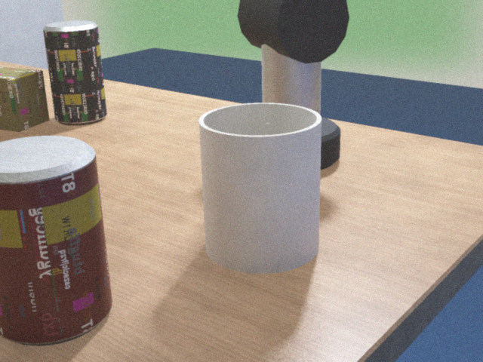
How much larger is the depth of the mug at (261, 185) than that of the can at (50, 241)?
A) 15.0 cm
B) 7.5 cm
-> B
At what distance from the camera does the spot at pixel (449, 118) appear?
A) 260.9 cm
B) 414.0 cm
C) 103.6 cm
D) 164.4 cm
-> B
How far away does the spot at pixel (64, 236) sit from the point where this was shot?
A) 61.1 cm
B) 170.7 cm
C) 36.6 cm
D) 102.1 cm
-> C
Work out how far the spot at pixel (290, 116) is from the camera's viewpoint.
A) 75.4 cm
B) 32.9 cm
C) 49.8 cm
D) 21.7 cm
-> C
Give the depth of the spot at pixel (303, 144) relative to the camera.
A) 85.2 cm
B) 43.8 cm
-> B
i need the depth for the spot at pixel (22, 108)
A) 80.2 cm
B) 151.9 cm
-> A
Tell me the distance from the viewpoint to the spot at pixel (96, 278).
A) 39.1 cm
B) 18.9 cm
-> A
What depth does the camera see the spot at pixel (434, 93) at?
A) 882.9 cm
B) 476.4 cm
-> B
